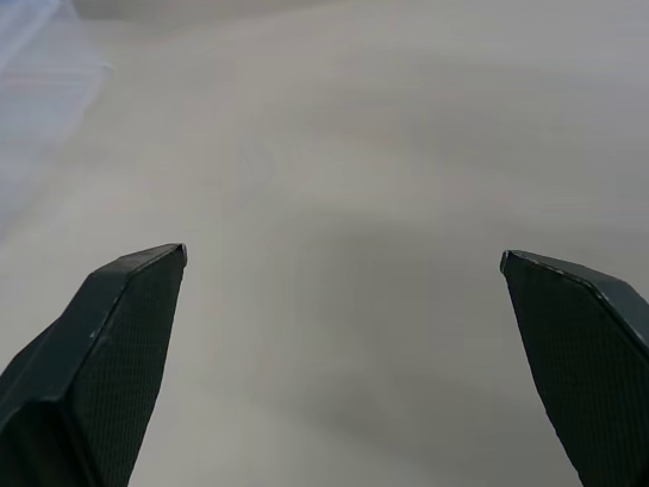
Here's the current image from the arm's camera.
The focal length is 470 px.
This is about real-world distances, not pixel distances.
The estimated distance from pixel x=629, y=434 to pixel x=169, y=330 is 0.076 metres.
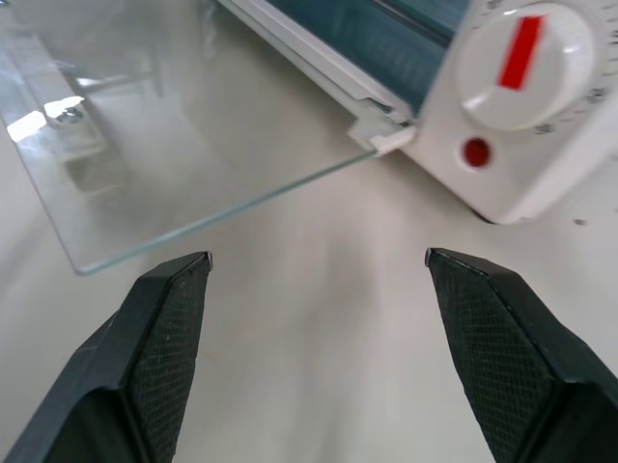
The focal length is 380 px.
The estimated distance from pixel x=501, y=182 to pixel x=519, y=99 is 0.040 metres.
